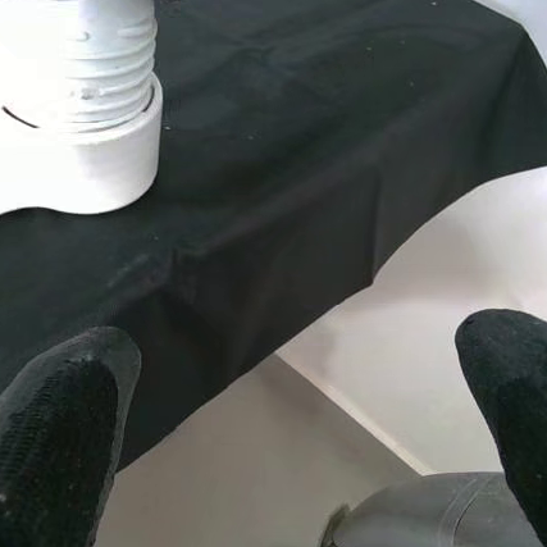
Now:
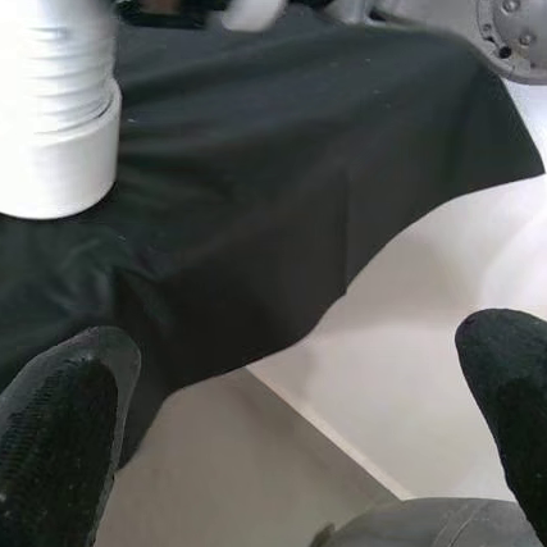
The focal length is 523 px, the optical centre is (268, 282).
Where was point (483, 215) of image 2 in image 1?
[519, 197]
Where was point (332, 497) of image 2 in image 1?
[359, 477]
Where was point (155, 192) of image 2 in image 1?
[198, 185]
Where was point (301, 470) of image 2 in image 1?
[328, 450]
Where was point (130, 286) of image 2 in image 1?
[176, 280]
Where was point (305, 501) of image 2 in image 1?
[332, 480]
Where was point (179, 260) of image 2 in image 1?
[223, 253]
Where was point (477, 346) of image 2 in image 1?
on the gripper
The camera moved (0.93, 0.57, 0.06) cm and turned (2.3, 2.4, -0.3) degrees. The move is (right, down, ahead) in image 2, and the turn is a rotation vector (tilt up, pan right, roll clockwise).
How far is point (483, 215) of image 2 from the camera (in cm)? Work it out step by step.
In image 1: (519, 197)
Lens distortion: small
Without the rotation = (519, 197) rotated by (-2.3, -2.4, 0.3) degrees = (492, 221)
Parallax in x = 492 - 483 = 9 px, too small to triangulate
Depth ≈ 50.5 cm
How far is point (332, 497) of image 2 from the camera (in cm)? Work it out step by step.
In image 1: (359, 477)
Lens distortion: small
Without the rotation = (359, 477) rotated by (-2.3, -2.4, 0.3) degrees = (337, 500)
Parallax in x = 337 - 332 = 5 px, too small to triangulate
Depth ≈ 88.0 cm
